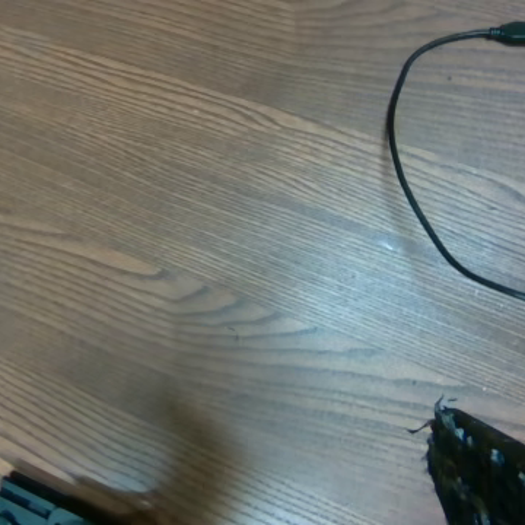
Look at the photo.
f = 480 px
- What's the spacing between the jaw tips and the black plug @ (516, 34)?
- 43.6 centimeters
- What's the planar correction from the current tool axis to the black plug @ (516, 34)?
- 25.2 centimeters to the right; 7.2 centimeters up
